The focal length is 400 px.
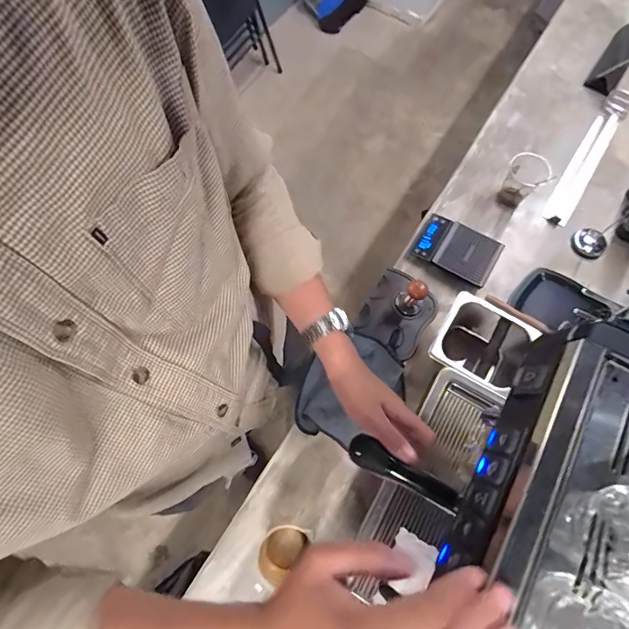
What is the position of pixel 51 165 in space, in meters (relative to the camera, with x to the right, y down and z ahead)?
(-0.134, -0.076, 0.204)

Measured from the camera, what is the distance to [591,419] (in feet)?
1.074

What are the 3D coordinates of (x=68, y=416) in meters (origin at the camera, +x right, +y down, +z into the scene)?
(-0.163, 0.068, 0.265)

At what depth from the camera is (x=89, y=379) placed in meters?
0.278

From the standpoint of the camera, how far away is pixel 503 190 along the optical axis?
3.361ft

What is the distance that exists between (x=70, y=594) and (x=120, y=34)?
15.68 inches

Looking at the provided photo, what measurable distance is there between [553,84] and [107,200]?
4.476 feet

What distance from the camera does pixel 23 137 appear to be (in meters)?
0.191

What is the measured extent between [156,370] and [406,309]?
66.2 centimetres

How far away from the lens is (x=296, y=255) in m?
0.491

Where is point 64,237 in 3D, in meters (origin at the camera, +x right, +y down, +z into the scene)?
(-0.138, -0.043, 0.220)

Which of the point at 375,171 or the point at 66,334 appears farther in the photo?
the point at 375,171

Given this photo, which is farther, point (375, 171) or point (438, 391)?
point (375, 171)

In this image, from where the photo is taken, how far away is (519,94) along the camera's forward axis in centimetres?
115.8

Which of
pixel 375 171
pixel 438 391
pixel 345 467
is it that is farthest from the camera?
pixel 375 171

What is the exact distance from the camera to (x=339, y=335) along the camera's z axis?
48.5 cm

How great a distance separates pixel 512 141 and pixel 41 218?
3.852 ft

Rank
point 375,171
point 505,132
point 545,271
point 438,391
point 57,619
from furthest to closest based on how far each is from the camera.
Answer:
point 375,171 → point 505,132 → point 545,271 → point 438,391 → point 57,619

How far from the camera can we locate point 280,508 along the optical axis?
0.749m

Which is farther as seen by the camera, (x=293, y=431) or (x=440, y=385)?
(x=293, y=431)

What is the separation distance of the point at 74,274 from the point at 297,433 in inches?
25.00

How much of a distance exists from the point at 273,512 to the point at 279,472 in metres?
0.071

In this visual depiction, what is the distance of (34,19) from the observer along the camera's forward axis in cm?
18.4
